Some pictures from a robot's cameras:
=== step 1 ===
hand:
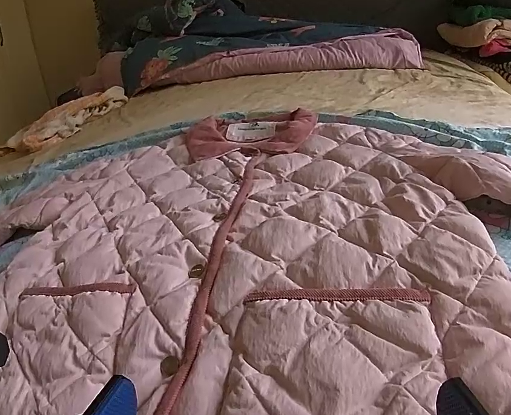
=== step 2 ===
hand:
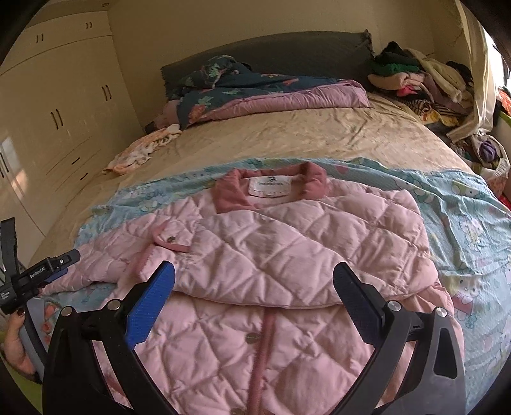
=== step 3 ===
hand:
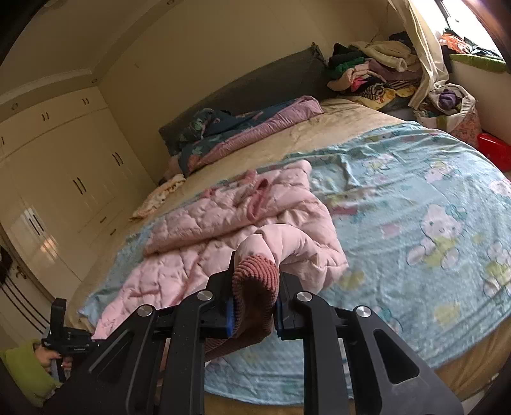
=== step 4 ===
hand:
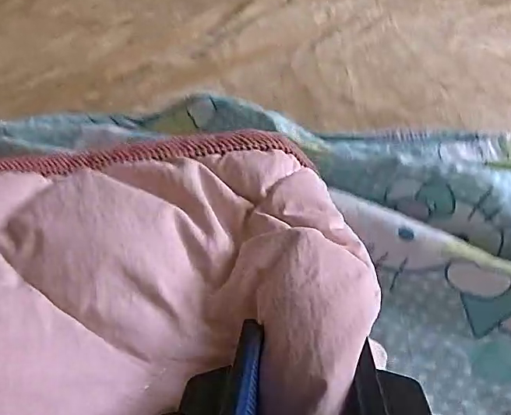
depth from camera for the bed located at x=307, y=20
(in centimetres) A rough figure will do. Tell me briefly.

40 cm.

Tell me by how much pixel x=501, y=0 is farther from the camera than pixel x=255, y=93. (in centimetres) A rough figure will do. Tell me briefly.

The gap is 13 cm.

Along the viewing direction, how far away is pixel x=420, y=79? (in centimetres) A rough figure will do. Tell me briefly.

That's 32 cm.

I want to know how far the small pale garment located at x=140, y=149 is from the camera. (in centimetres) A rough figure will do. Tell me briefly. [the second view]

Approximately 92 cm.

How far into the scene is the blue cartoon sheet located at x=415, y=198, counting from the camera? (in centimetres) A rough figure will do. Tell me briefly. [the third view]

It's about 25 cm away.

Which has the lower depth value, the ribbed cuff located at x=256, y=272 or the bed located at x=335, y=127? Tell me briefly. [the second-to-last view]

Should be the ribbed cuff.

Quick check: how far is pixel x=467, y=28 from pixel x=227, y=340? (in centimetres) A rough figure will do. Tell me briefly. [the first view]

Estimated: 186 cm.

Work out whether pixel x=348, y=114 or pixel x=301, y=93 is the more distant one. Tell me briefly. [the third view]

Pixel x=301, y=93 lies farther out.

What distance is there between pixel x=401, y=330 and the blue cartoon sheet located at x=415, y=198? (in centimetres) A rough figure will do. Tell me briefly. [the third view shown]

Roughly 22 cm.

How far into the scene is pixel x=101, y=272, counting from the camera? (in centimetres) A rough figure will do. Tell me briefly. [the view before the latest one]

Maybe 77 cm.

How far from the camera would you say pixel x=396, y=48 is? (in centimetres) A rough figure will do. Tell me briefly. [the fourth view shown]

About 36 cm.

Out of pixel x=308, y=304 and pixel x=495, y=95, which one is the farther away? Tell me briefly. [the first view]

The more distant is pixel x=495, y=95.

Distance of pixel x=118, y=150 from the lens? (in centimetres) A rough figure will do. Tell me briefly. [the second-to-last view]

230 cm or so.

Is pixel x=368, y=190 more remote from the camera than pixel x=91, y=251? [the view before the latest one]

no

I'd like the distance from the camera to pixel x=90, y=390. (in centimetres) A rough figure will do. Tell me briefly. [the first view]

Pixel x=90, y=390 sits about 23 cm away.

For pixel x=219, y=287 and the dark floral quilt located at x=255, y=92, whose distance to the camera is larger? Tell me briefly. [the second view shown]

That's the dark floral quilt located at x=255, y=92.

